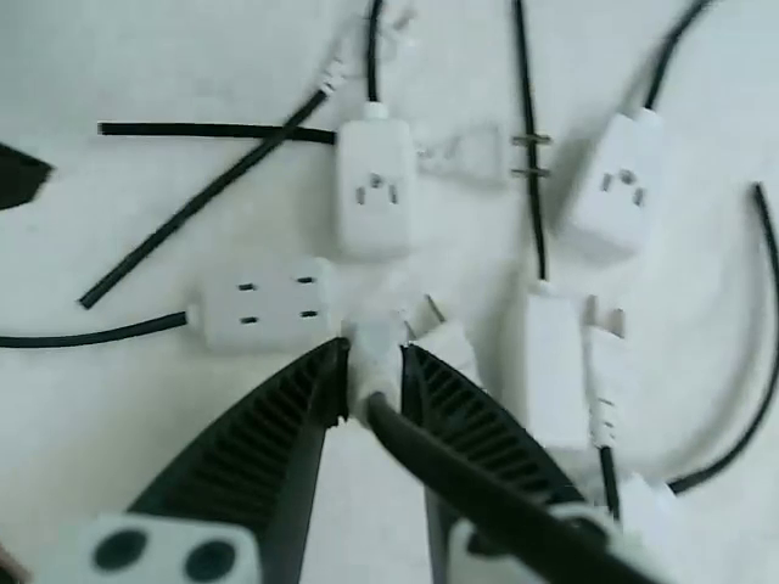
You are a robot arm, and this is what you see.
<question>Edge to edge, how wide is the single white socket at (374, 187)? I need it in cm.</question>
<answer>2.8 centimetres.</answer>
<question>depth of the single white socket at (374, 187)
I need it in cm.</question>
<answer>19.9 centimetres.</answer>
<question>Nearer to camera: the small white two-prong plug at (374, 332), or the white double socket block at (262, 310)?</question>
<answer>The small white two-prong plug.</answer>
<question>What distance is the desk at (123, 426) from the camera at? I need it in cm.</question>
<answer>20.7 centimetres.</answer>
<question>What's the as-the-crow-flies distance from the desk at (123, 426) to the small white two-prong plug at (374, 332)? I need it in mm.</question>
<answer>126 millimetres.</answer>
